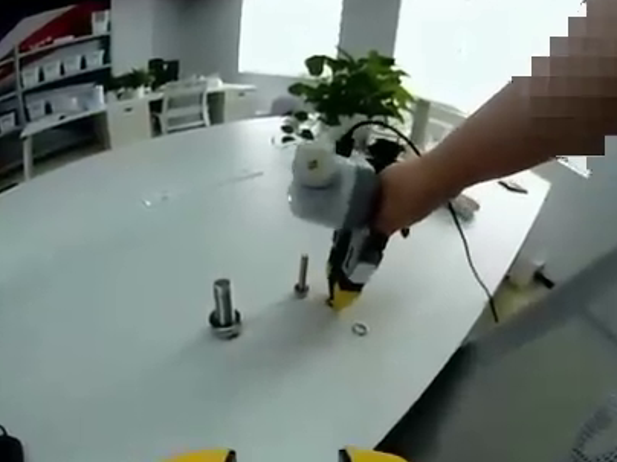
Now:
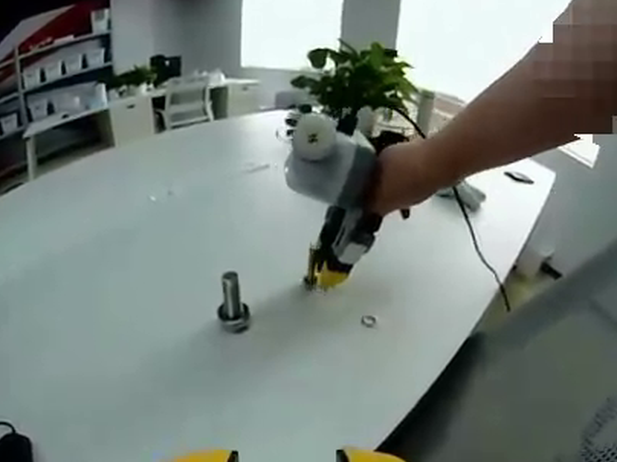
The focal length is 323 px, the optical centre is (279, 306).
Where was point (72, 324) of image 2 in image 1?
[65, 327]
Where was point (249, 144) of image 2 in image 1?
[244, 150]
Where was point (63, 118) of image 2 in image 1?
[60, 119]
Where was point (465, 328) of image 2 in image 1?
[455, 339]
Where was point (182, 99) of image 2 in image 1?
[179, 103]
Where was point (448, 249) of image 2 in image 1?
[440, 258]
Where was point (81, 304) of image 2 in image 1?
[75, 307]
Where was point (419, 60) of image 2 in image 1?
[415, 69]
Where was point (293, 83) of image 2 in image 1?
[290, 89]
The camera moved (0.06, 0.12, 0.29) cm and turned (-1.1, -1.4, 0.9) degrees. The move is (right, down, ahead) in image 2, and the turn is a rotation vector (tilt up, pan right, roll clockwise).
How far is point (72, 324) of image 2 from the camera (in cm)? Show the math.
In image 1: (65, 327)
Lens distortion: too large to triangulate
Depth ≈ 35.3 cm
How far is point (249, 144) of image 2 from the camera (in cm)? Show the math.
In image 1: (244, 150)
Lens distortion: too large to triangulate
Depth ≈ 87.7 cm
